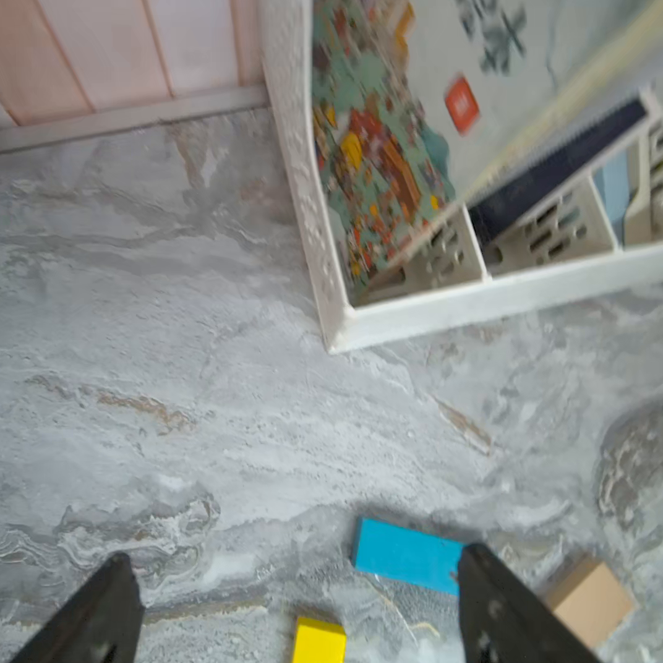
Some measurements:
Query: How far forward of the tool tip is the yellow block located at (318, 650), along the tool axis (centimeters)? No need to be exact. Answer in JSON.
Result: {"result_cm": 8}
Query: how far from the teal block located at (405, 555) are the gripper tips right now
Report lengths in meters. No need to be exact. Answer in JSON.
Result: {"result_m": 0.20}
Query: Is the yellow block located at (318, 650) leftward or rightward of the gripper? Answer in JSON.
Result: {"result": "right"}
